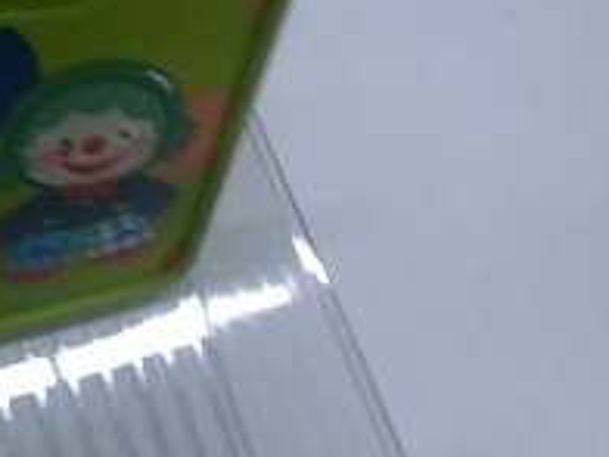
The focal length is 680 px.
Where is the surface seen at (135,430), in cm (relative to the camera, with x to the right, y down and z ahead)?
(-5.1, 6.1, 20.0)

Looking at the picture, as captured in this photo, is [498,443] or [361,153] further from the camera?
[361,153]

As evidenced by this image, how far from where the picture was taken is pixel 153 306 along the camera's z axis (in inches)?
8.64

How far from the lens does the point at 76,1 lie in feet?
0.35

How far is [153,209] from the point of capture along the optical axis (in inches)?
6.79

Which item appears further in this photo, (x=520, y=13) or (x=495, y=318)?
(x=520, y=13)

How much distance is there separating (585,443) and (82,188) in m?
0.21

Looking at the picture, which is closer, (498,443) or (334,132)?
(498,443)

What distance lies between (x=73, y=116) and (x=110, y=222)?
0.04 metres

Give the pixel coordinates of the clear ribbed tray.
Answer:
(194, 455)

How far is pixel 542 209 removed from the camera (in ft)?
1.01

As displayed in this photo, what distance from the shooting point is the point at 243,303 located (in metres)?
0.23

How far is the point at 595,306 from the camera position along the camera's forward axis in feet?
0.98

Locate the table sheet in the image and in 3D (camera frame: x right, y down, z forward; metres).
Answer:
(567, 82), at (0.130, -0.074, 0.352)

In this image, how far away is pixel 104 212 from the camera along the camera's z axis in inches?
6.42

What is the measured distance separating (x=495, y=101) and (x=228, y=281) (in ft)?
0.55

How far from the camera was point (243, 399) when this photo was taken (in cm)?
22.0

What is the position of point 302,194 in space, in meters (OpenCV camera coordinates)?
(-0.001, -0.013, 0.263)

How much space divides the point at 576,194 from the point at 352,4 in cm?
13.4
